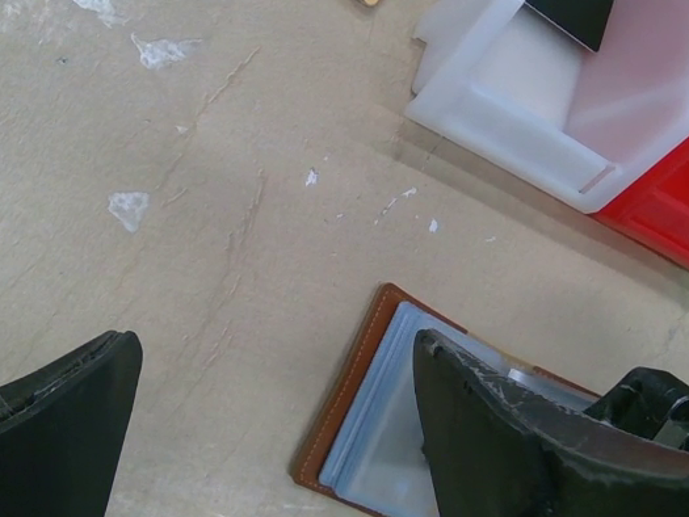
What's the distance from my viewpoint to pixel <192, 217>?
Options: 0.244 metres | 0.054 metres | 0.115 metres
0.244 metres
What's the distance from my viewpoint to pixel <470, 323>?
Options: 0.454 metres | 0.674 metres | 0.305 metres
0.305 metres
What's the distance from my viewpoint to pixel <146, 91>?
Options: 0.049 metres | 0.236 metres | 0.140 metres | 0.083 metres
0.236 metres
What's the distance from my viewpoint to pixel <538, 417>?
Options: 0.192 metres | 0.042 metres | 0.020 metres | 0.090 metres
0.090 metres
What's the distance from my viewpoint to pixel <45, 92>?
Options: 0.219 metres | 0.127 metres
0.219 metres
What's the distance from my viewpoint to pixel <515, 417>?
Options: 0.164 metres | 0.089 metres | 0.557 metres | 0.302 metres
0.089 metres
Need depth of pixel <303, 55> from the camera.
Options: 0.433 metres | 0.102 metres | 0.166 metres | 0.268 metres
0.268 metres
